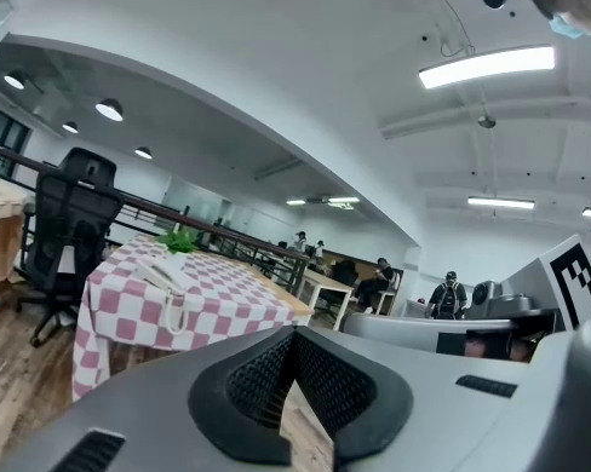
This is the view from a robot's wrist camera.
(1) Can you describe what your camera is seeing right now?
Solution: A tilted wide-angle view past a dark gripper shows a large white-walled room with a checkered-cloth table, an office chair, a railing, and several people in the background.
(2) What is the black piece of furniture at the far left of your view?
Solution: It is a black office chair with a high back.
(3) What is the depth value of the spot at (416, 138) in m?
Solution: 2.6m
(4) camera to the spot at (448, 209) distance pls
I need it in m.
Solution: 3.8m
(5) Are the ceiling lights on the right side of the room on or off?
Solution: They are on.
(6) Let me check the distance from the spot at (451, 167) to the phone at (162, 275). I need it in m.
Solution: 4.4m
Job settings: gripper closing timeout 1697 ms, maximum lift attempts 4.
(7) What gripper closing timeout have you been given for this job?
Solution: My gripper closing timeout is 1697 ms.
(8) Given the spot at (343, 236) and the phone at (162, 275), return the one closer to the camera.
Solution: The phone at (162, 275)
